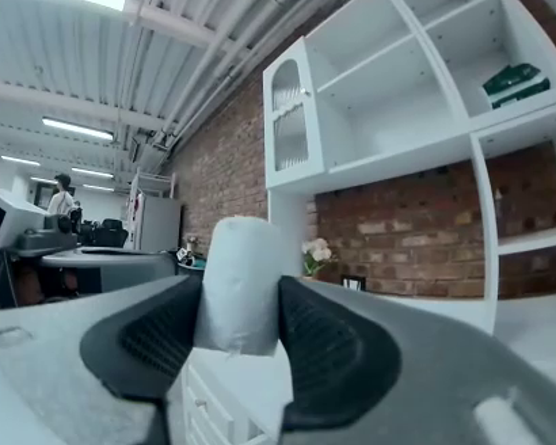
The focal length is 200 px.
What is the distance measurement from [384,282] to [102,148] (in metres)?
5.12

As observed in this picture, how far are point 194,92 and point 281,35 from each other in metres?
1.24

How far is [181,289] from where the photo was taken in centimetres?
8.8

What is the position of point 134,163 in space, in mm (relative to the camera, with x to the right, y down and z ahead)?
(-3298, -1246, 3883)

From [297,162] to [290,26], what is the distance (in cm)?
135.5

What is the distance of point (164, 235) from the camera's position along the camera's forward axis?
99.31 inches

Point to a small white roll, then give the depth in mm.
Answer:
[244, 273], 100 mm

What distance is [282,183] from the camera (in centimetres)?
81.8

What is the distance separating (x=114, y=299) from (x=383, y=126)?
0.94 meters

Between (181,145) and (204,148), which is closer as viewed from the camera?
(204,148)

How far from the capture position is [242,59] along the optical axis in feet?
5.04

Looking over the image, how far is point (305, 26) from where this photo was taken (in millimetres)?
1109

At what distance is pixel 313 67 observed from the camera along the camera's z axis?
716 mm

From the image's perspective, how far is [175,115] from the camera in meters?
2.28

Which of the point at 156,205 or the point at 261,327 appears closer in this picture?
the point at 261,327

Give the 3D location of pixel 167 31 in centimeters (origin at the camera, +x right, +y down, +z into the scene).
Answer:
(-94.7, -167.0, 114.4)

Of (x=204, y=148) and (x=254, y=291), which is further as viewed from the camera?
(x=204, y=148)

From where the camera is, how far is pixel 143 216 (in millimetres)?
2290
